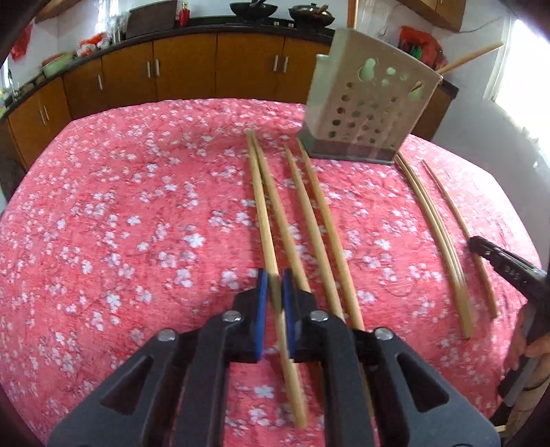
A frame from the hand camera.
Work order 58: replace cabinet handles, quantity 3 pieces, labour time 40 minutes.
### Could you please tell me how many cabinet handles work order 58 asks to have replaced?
Work order 58 asks for 3 pieces to be replaced.

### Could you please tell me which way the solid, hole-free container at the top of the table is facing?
The container at the top of the table isn't solid, as its side has many holes in it.

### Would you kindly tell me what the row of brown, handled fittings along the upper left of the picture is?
Wooden kitchen cabinets

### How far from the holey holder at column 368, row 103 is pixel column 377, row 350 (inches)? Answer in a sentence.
The segment joining pixel column 377, row 350 and the holey holder at column 368, row 103 has a length of 8.1 inches.

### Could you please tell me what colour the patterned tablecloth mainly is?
The tablecloth is mainly pinkish red with white flecks.

